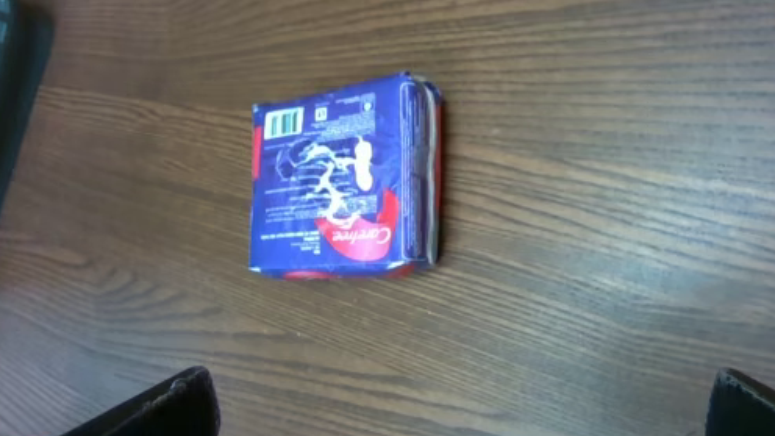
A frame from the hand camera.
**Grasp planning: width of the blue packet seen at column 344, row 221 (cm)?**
12.7 cm

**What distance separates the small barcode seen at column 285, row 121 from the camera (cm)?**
33.7 cm

